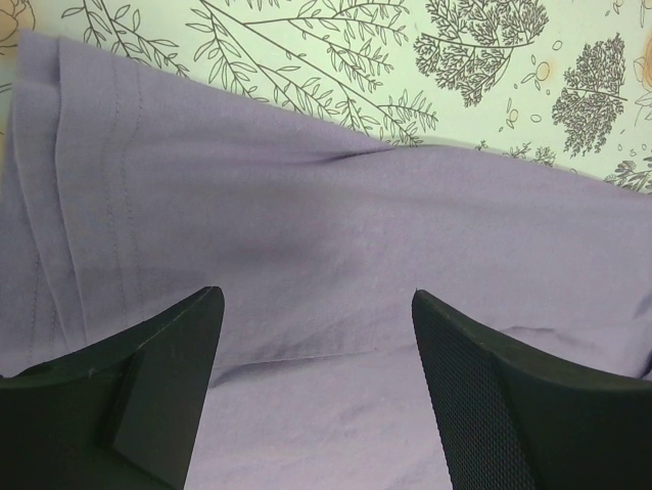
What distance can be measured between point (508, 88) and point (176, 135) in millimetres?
158

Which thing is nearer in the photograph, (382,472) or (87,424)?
(87,424)

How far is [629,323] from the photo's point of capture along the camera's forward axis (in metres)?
0.325

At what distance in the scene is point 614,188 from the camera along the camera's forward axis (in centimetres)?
25.5

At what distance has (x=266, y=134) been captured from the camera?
15.1 cm

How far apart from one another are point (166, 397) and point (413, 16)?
0.541 ft

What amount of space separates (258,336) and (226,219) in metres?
0.057

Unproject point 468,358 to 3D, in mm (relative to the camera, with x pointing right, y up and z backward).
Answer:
(33, -26, -93)

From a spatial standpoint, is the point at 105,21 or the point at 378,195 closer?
the point at 105,21

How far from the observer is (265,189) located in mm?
161

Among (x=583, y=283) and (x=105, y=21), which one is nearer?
(x=105, y=21)

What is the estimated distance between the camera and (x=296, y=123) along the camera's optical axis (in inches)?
6.08

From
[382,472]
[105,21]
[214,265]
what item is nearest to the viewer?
[105,21]

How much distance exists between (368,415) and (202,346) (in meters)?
0.143

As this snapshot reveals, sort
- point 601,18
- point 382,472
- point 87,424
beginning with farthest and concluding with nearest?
point 382,472
point 601,18
point 87,424

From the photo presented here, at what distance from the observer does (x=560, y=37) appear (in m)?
0.199

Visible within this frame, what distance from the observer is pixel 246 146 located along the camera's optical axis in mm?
150

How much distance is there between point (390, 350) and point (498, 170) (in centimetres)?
11.2

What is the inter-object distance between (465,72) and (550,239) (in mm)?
125

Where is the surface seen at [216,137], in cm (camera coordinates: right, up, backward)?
(-4.0, 3.9, -14.4)

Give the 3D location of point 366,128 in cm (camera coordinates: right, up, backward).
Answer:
(1.7, 5.0, -17.2)

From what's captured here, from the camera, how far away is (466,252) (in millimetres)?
220

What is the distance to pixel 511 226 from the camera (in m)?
0.230
